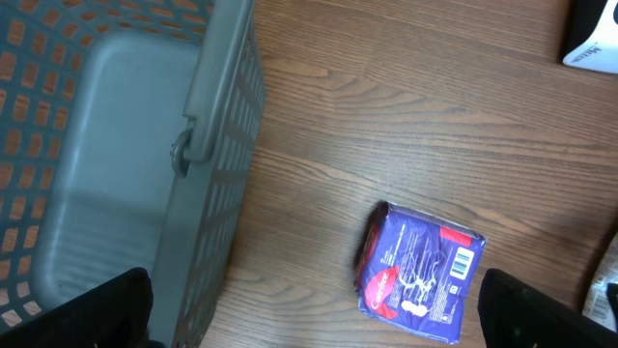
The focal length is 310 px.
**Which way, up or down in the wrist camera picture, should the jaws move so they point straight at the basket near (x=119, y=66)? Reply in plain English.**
In image space, the end effector points at the basket after moving up.

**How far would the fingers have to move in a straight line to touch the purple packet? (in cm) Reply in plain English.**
The gap from the gripper tips to the purple packet is around 28.6 centimeters.

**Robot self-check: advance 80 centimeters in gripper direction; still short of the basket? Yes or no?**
No.

